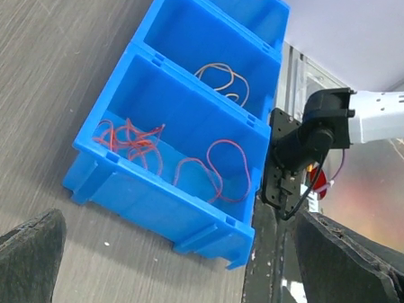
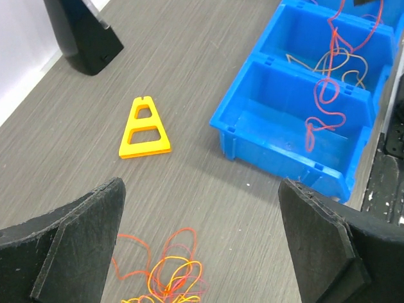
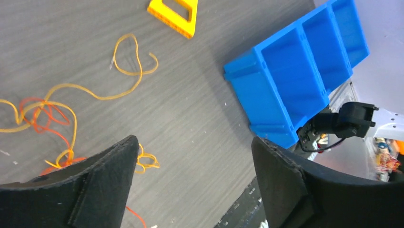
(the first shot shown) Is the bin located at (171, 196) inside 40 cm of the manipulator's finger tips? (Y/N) Y
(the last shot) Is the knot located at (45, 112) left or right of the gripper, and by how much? My estimate is 21.5 cm to the left.
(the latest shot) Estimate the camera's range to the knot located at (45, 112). The camera is 28.5 cm from the knot located at (45, 112).
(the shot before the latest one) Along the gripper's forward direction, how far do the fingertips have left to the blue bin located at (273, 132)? That'd be 28.8 cm.
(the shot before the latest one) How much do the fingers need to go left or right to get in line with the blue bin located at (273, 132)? It comes to 12.5 cm to the right.
